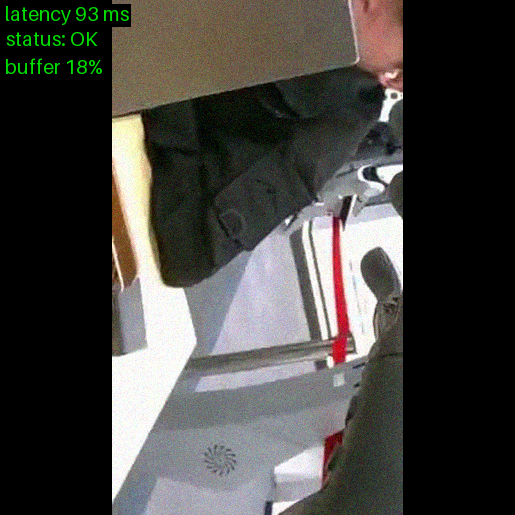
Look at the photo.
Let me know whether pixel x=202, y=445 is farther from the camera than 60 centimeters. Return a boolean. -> True
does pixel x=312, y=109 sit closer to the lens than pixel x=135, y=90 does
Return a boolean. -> False
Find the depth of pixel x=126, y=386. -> 49.6 centimeters
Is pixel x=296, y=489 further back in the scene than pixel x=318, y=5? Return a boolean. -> True
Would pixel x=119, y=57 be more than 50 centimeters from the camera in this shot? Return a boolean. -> False
